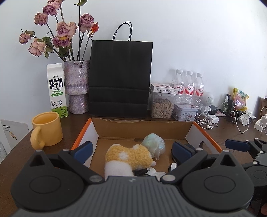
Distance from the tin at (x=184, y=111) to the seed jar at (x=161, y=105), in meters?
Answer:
About 0.110 m.
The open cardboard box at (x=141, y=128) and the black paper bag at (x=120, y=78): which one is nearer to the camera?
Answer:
The open cardboard box.
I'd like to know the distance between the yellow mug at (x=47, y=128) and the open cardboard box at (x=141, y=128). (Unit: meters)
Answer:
About 0.275 m.
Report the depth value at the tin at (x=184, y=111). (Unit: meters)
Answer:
About 0.525 m.
